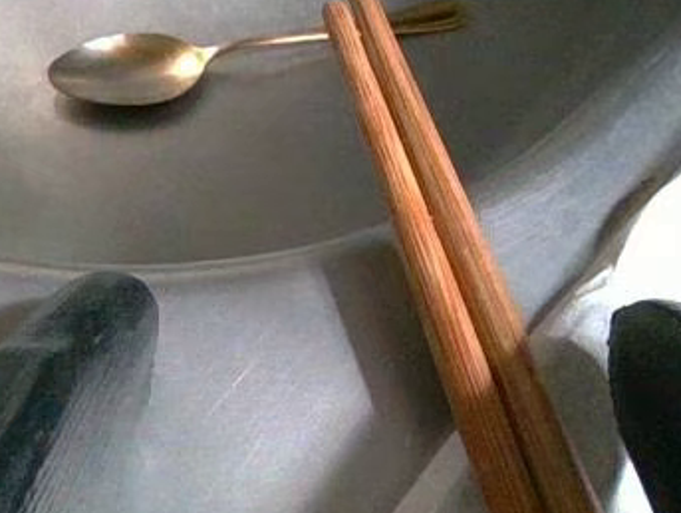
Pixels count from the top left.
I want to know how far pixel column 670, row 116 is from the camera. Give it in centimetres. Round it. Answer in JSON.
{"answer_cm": 14}
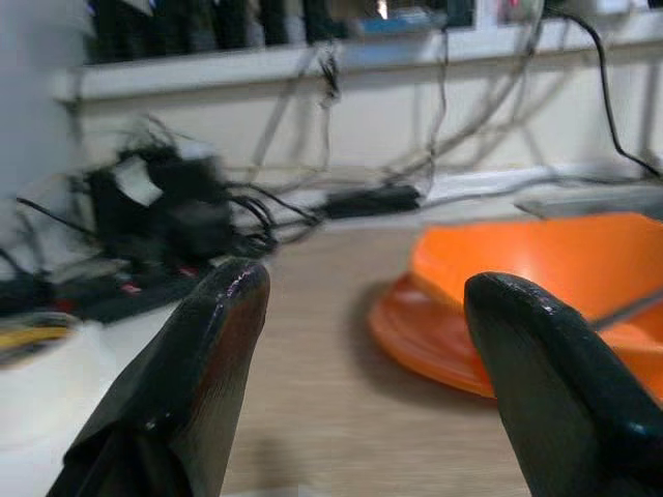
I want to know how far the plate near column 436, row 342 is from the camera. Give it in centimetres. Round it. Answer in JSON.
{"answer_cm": 25}
